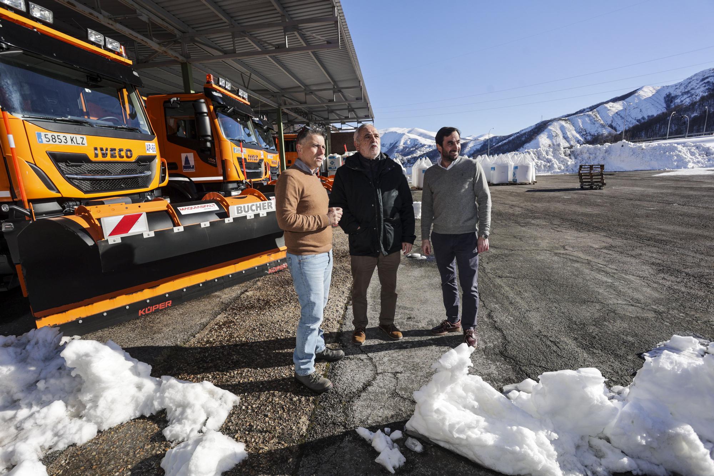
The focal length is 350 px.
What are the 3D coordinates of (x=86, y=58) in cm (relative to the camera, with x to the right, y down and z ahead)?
(-324, -216, 415)

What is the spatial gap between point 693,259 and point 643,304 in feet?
8.64

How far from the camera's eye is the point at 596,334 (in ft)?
10.7

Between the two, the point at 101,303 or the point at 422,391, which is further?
the point at 101,303

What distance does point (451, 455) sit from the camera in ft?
6.46

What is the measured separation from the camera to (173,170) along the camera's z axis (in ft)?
22.1

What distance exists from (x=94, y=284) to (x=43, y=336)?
647mm

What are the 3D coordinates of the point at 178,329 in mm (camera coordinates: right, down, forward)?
(-1865, 954, 3617)

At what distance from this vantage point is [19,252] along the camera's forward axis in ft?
9.99

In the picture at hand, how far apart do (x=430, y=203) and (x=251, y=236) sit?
8.64 feet

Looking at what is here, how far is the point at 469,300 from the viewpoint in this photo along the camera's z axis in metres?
3.19

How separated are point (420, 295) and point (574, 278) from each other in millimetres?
2218

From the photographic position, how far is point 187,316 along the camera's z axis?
395 centimetres

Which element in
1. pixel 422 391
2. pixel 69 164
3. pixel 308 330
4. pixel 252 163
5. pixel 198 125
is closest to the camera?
pixel 422 391

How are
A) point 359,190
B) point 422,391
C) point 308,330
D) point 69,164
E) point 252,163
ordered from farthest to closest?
point 252,163
point 69,164
point 359,190
point 308,330
point 422,391

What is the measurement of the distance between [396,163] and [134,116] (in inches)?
150

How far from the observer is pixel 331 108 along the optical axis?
905 inches

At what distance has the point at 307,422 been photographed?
2.25 m

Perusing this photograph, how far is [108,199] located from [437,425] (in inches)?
169

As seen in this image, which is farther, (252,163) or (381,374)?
(252,163)

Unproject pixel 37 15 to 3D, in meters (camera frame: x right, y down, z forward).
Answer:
(-3.48, -2.42, 3.77)

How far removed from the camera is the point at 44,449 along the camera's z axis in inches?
80.4
